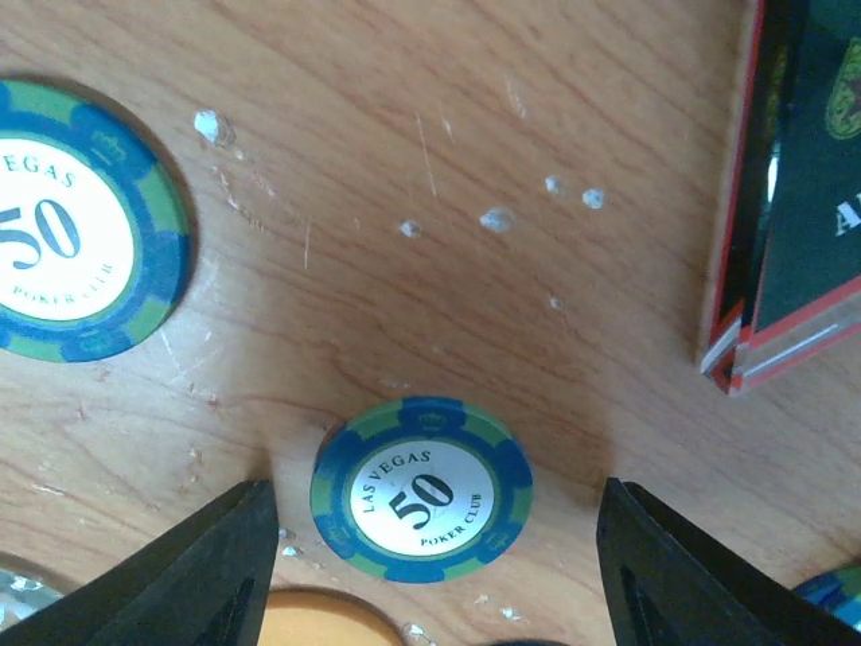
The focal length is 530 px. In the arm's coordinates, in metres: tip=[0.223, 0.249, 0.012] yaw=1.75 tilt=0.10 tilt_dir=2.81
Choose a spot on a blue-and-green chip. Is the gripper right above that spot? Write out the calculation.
Blue-and-green chip: pixel (94, 218)
Spot straight below the gripper: (437, 508)
Offset right in the image ≈ -0.048 m
Offset up in the image ≈ 0.052 m
Image right, in the arm's axes = (cos(yaw), sin(yaw)) = (cos(1.75), sin(1.75)) = (-0.178, 0.984)
Image up, in the arm's axes = (-sin(yaw), cos(yaw)) = (-0.984, -0.178)
Move = offset right * image right + offset up * image up = -0.048 * (-0.178, 0.984) + 0.052 * (-0.984, -0.178) = (-0.043, -0.056) m
Goal = tip + move = (0.223, 0.249) + (-0.043, -0.056) = (0.180, 0.193) m
Length of the move = sqrt((-0.043)^2 + (-0.056)^2) = 0.071 m
Lined up (within 0.02 m)? 0.071 >= 0.02, so no
